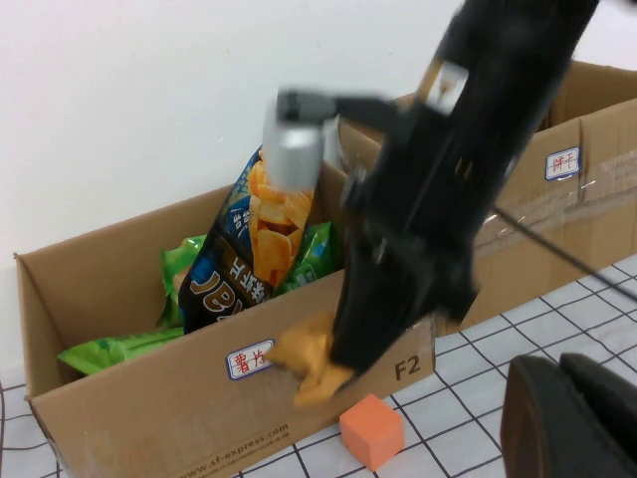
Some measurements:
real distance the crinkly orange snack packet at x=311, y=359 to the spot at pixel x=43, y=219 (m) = 0.364
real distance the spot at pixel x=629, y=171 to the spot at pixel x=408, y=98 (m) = 0.225
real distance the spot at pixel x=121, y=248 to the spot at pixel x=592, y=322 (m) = 0.456
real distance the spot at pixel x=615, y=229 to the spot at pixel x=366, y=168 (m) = 0.262
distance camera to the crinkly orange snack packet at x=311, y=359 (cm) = 32.0
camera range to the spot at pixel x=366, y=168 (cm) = 58.1
